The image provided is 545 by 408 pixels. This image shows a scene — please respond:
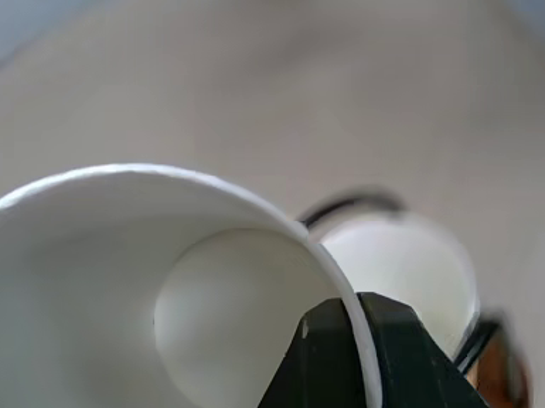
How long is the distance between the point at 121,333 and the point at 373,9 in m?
0.369

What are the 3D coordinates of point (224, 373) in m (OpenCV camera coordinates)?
(-0.012, 0.041, 0.134)

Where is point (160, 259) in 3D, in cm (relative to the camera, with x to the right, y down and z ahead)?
(-2.5, 1.3, 12.7)

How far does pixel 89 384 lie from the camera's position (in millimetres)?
121

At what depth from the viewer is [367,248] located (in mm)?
242

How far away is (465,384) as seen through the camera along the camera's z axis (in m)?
0.065

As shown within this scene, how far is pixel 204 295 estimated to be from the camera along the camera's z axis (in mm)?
131

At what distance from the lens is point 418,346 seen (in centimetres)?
6.9

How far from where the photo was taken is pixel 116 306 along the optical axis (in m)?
0.126

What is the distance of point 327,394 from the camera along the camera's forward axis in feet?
0.212

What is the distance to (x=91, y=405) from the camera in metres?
0.119

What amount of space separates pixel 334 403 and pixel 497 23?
1.247ft

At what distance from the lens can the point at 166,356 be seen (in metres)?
0.136

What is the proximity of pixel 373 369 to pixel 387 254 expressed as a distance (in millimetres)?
175

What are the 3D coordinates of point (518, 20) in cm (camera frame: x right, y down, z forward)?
(16.5, -12.3, 37.8)
